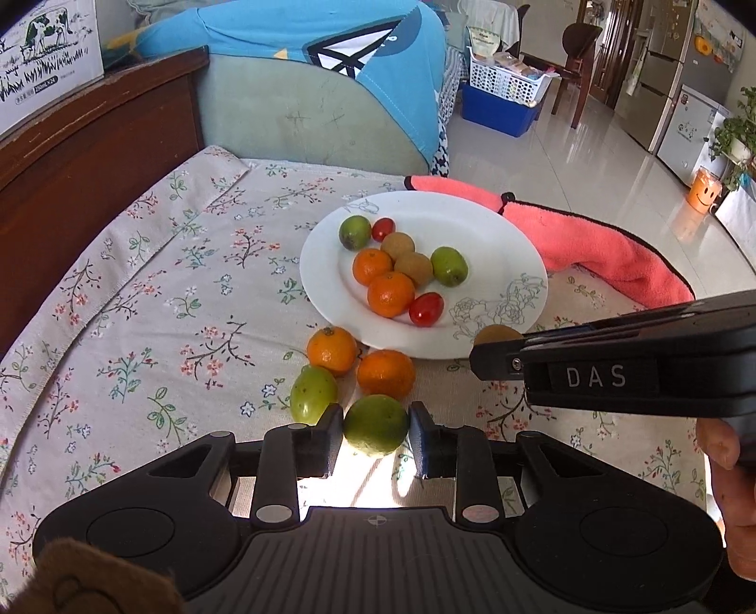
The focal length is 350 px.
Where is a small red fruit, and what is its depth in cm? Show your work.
Pixel: (426, 308)
Endpoints: (416, 298), (437, 320)
Size in pixels = √((437 − 416)² + (320 − 298)²) = 30 px
Real size ≈ 2.1 cm
Distance = focal length × real size ÷ size in pixels = 350 × 2.1 ÷ 30 = 24.5 cm
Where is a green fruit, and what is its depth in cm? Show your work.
Pixel: (376, 425)
Endpoints: (361, 451), (391, 398)
Size in pixels = √((391 − 361)² + (451 − 398)²) = 61 px
Real size ≈ 2.6 cm
Distance = focal length × real size ÷ size in pixels = 350 × 2.6 ÷ 61 = 14.9 cm
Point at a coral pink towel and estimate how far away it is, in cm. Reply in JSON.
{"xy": [565, 239], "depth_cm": 30.0}
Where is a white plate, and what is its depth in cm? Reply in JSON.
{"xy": [505, 288], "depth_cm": 27.5}
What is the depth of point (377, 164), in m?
0.415
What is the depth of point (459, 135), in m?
1.417
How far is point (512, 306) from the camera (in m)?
0.255
